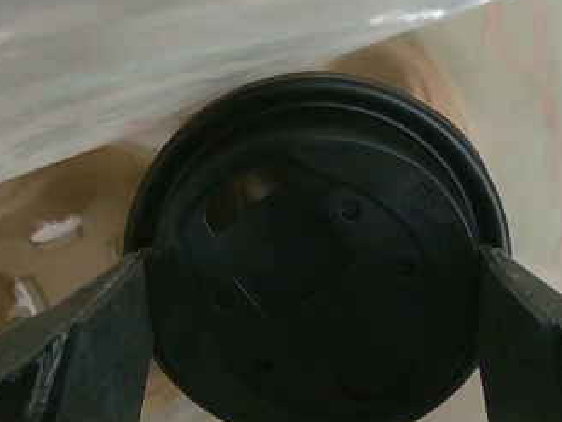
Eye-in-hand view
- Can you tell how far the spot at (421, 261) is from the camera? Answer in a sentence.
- It's roughly 13.8 centimetres from the lens.
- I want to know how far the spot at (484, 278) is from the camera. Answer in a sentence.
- Its depth is about 13.8 centimetres.
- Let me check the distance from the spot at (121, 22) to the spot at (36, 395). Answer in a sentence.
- It's about 28.9 centimetres.
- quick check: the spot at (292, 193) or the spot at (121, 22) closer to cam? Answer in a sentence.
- That's the spot at (292, 193).
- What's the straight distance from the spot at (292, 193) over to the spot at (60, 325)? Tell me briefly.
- Around 5.4 centimetres.
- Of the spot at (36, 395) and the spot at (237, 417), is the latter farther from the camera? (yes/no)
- Yes
